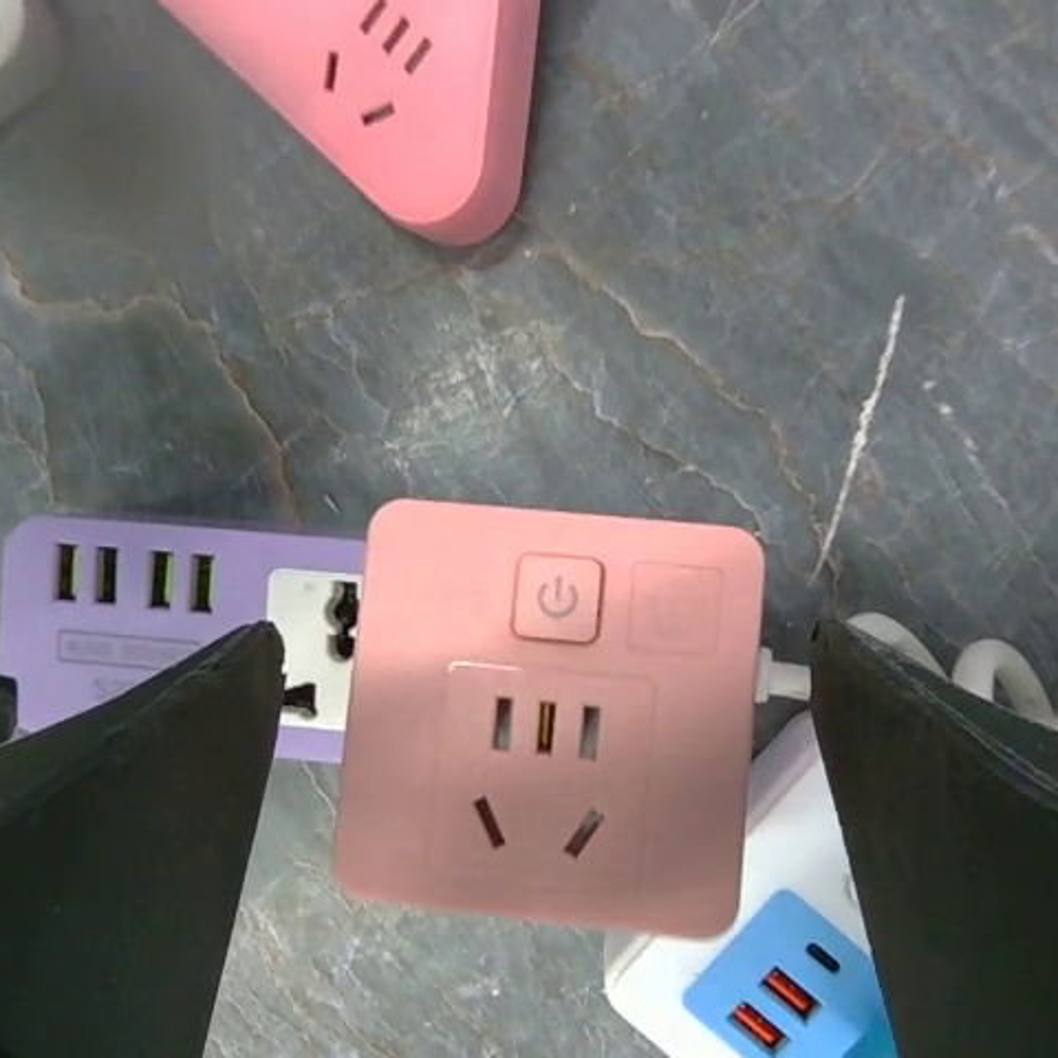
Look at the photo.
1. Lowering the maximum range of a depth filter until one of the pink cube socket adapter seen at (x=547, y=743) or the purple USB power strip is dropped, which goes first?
the purple USB power strip
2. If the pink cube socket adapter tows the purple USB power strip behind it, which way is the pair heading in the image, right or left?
right
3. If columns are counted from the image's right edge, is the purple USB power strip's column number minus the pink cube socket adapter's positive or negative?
positive
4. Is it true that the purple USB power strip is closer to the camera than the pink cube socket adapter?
no
